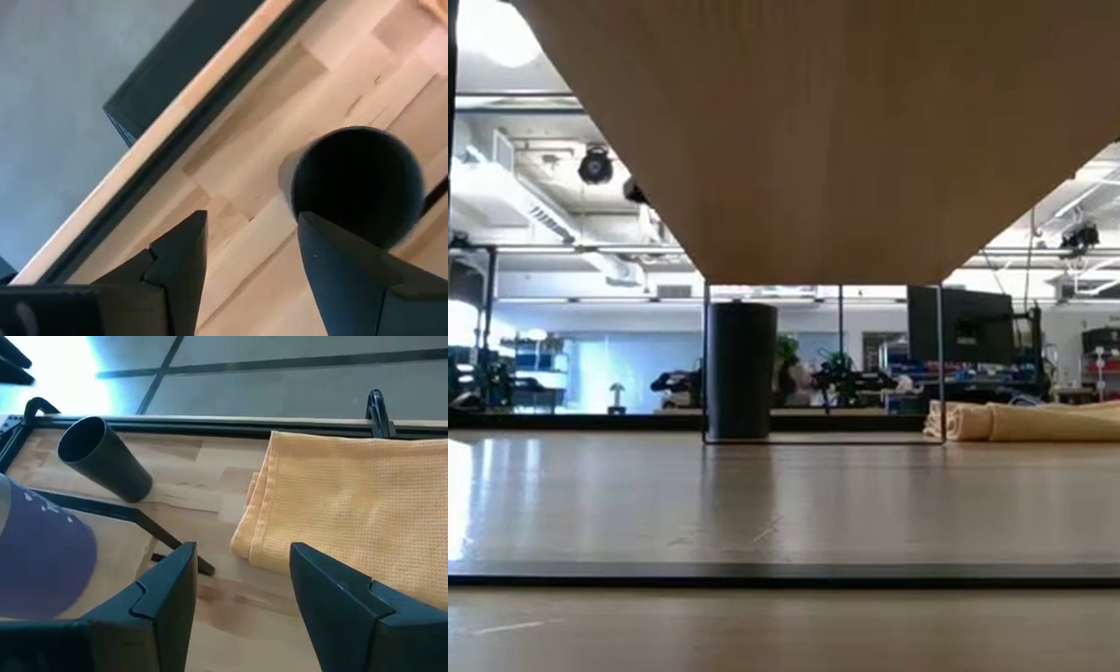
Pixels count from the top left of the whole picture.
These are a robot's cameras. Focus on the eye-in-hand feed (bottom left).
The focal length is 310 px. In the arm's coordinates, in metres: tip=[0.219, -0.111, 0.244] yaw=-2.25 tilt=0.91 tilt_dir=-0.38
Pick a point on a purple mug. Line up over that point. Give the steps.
Purple mug: pixel (1, 551)
Where the gripper would land: (318, 629)
Error right in the picture ≈ -0.176 m
Error up in the picture ≈ 0.032 m
Picture right, in the arm's axes = (cos(yaw), sin(yaw)) = (cos(-2.25), sin(-2.25)) = (-0.628, -0.778)
Picture up, in the arm's axes = (-sin(yaw), cos(yaw)) = (0.778, -0.628)
Move = error right × picture right + error up × picture up = -0.176 × (-0.628, -0.778) + 0.032 × (0.778, -0.628) = (0.135, 0.117) m
New position = tip + move = (0.219, -0.111) + (0.135, 0.117) = (0.354, 0.006) m
Distance to move = √(0.135² + 0.117²) = 0.179 m
Lined up before the move (within 0.02 m)? 0.179 ≥ 0.02, so no
